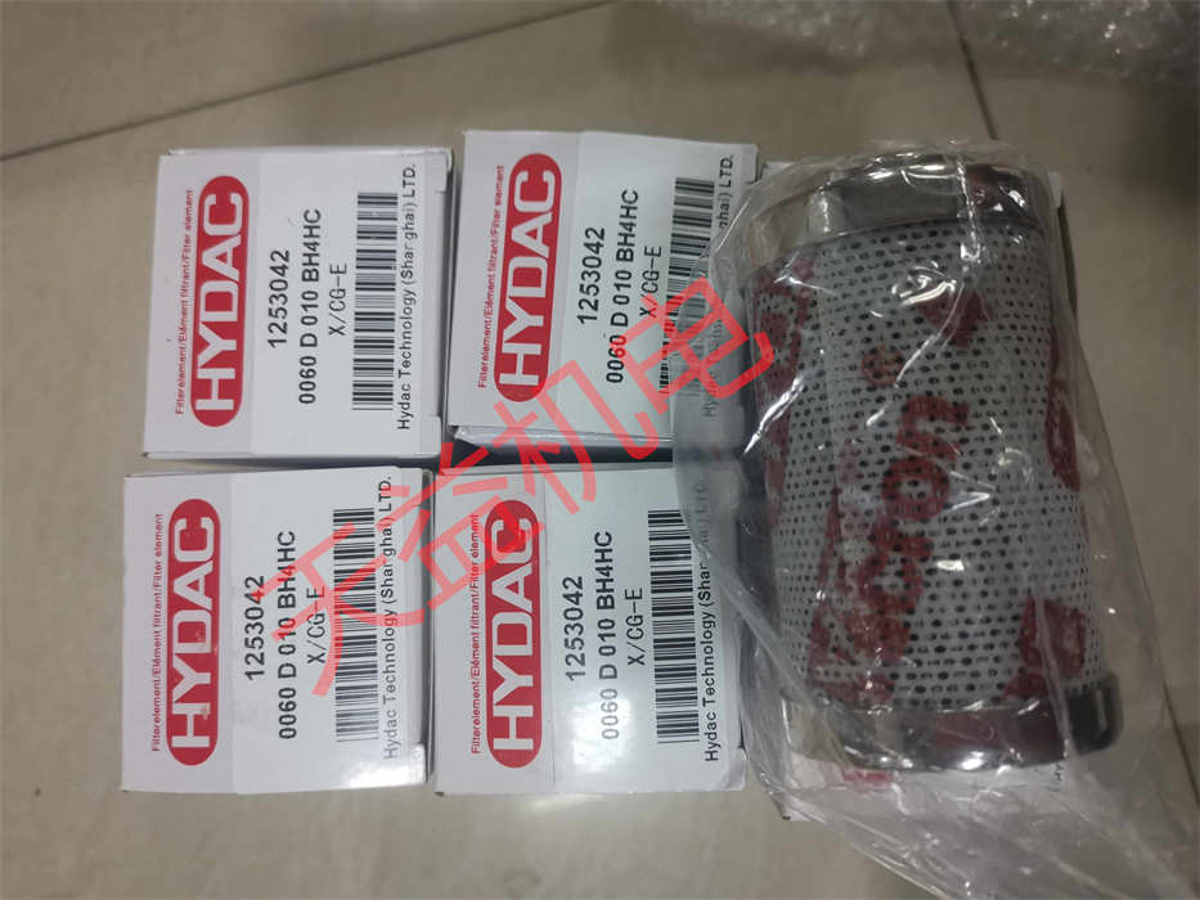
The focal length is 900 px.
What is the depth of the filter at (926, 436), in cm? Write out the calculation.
Opposite edges: (882, 181), (960, 765)
Real size ≈ 9.8 cm
Size in pixels = √((960 − 882)² + (765 − 181)²) = 589 px
Depth = focal length × real size ÷ size in pixels = 900 × 9.8 ÷ 589 = 15.0 cm
